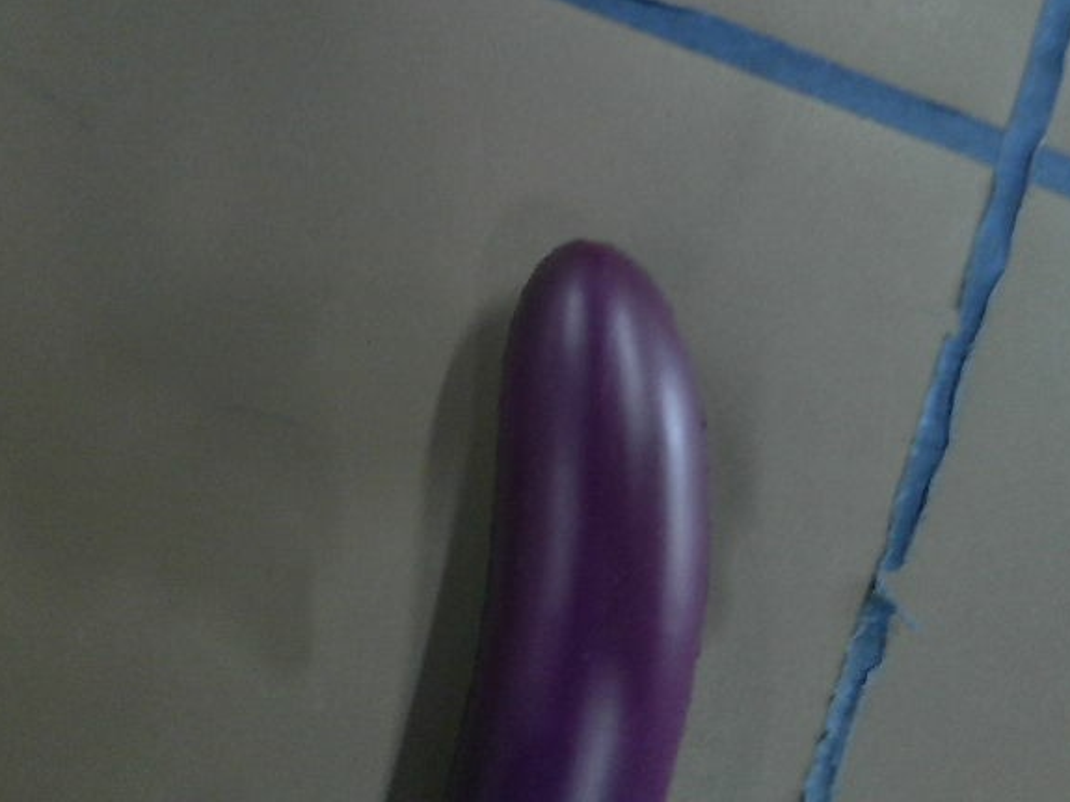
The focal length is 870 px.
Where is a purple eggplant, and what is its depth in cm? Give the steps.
Position in the image: (598, 579)
Edges: (495, 518), (708, 545)
Size in the image = √((708 - 495)² + (545 - 518)²) = 215 px
Physical size ≈ 4.3 cm
Distance = focal length · physical size / size in the image = 870 · 4.3 / 215 = 17.4 cm
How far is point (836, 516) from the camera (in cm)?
20.4
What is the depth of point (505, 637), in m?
0.172
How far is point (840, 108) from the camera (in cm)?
20.4
